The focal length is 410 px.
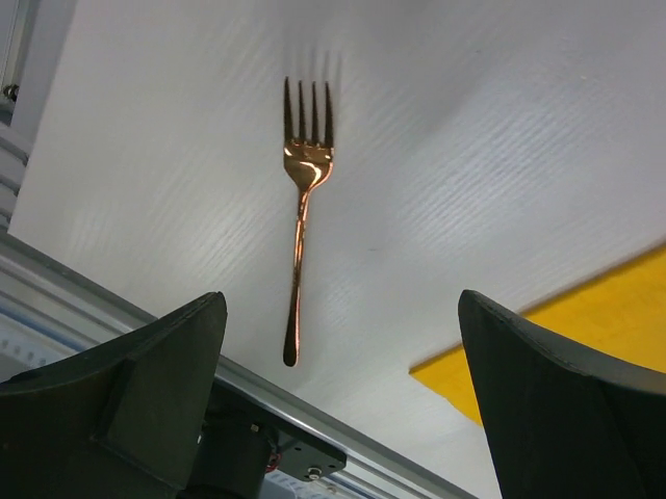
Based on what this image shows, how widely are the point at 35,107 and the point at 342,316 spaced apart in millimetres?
202

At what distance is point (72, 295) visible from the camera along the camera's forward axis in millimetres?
292

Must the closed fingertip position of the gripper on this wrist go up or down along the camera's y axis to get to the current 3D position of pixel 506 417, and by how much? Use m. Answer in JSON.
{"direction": "down", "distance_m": 0.025}

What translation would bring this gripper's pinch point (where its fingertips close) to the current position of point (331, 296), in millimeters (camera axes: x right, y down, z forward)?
(-5, 10, 103)

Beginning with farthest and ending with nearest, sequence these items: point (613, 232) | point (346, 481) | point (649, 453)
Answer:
point (346, 481) > point (613, 232) > point (649, 453)

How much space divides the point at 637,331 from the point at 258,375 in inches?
10.12

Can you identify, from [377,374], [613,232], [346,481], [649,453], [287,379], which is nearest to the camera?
[649,453]

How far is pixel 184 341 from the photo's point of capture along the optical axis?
111mm

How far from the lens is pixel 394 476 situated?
0.395 meters

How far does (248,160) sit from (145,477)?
14.7cm

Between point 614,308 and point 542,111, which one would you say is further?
point 614,308

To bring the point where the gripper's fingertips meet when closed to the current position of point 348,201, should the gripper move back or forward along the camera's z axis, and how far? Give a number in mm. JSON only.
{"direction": "forward", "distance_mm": 58}

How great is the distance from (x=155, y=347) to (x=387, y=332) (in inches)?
7.39

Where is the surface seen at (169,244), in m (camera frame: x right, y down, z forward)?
(-0.103, -0.003, 0.246)

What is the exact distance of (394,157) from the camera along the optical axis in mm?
188

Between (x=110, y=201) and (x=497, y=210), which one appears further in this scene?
(x=110, y=201)

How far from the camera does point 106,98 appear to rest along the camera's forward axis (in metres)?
0.193

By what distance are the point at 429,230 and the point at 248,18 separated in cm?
12.7

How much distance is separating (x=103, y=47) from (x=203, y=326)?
0.139 metres

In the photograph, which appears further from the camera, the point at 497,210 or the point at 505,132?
the point at 497,210

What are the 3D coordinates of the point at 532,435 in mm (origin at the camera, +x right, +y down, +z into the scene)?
(44, 42, 92)

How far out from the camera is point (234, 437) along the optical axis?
33.1 cm

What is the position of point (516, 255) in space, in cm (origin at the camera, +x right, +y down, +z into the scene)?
(9.3, 0.3, 21.1)

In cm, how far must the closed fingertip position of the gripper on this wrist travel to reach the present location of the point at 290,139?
8.5

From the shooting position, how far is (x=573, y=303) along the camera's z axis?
0.728 feet

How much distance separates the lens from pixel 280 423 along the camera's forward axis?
14.04 inches

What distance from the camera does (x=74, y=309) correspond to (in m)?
0.302
